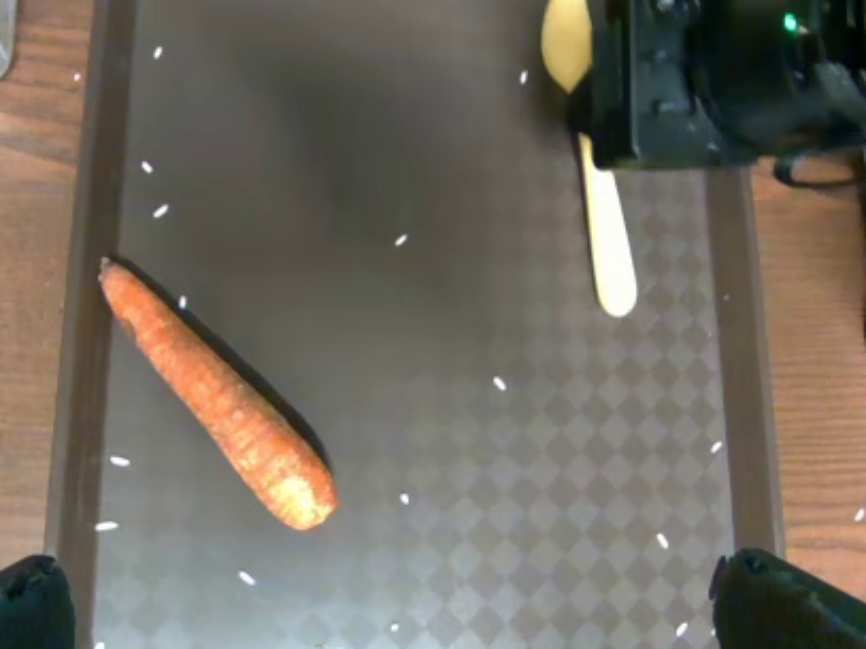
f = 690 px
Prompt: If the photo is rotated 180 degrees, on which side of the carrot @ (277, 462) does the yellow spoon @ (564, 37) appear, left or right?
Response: left

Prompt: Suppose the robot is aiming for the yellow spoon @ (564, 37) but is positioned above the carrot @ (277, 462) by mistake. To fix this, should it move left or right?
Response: right

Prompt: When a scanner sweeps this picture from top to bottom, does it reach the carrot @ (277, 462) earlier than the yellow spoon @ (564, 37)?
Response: no

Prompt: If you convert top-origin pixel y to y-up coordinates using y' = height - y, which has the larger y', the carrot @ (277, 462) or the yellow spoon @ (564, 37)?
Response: the yellow spoon

